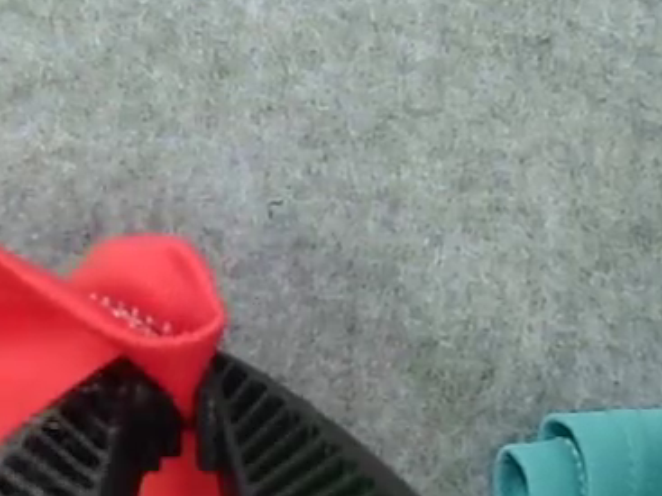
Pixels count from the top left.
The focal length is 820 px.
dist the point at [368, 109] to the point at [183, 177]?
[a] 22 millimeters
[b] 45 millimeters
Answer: b
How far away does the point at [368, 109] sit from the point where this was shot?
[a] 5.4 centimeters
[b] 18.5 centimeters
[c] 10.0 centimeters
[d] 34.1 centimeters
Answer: b
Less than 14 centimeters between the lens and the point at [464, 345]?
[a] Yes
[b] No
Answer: b
